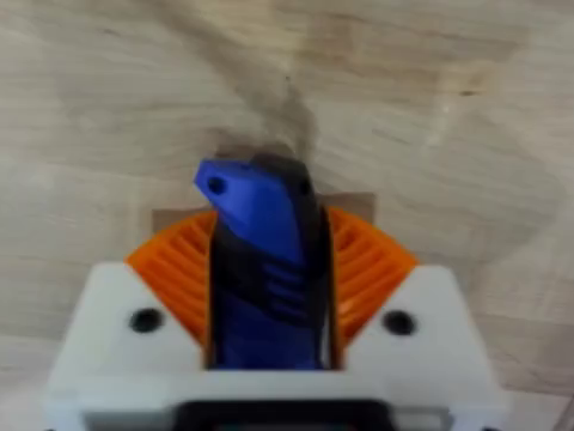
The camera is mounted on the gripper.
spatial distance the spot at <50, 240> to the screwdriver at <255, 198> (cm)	10.4
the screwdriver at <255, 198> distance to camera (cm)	16.4
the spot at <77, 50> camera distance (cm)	17.2
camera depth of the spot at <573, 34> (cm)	19.0
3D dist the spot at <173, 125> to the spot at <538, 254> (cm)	18.7
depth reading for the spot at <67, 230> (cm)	19.6
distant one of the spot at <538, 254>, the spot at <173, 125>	spot at <538, 254>
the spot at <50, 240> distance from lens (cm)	19.7
